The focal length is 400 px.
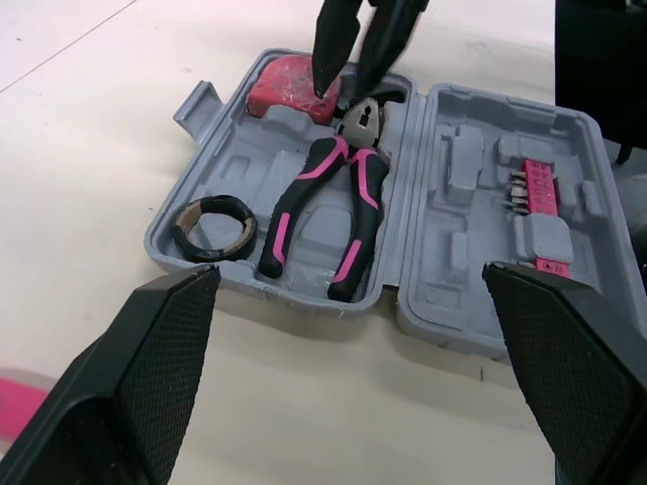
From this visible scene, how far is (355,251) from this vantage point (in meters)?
0.198

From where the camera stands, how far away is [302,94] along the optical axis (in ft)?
0.873

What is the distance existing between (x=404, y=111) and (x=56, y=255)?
0.236 meters

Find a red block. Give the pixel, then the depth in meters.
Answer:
(294, 85), 0.271 meters

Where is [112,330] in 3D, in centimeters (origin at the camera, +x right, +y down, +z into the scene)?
(-3.5, 1.5, 6.5)

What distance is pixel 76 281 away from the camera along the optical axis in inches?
8.56

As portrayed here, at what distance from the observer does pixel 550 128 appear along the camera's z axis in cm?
27.6

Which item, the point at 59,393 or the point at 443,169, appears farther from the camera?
the point at 443,169

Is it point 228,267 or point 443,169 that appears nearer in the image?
point 228,267

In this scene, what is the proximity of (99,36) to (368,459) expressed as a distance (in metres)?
0.410

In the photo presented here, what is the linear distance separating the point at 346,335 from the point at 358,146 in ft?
0.396

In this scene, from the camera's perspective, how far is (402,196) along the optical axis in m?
0.226

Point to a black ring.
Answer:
(213, 227)

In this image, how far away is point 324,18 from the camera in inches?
8.43

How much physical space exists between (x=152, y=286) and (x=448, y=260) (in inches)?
6.73

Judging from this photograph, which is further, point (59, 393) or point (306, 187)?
point (306, 187)

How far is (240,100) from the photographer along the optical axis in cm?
26.7

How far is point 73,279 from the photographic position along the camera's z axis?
0.218 m

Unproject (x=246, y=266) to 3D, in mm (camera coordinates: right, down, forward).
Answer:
(-37, 11, 191)
